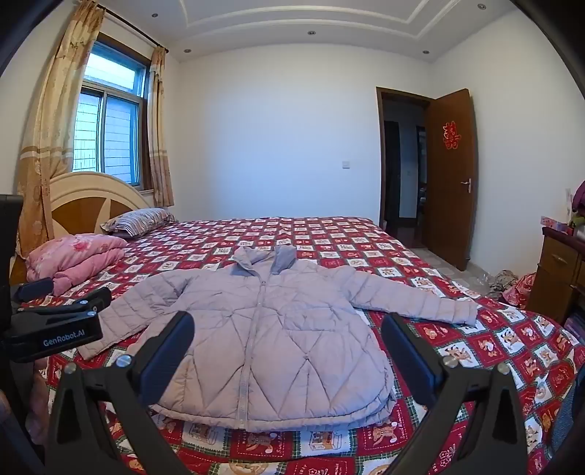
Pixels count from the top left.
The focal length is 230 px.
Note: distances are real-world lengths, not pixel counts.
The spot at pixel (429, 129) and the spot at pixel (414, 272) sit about 2.37 m from each other.
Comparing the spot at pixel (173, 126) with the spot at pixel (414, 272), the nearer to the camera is the spot at pixel (414, 272).
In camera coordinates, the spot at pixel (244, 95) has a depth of 2.02 m.
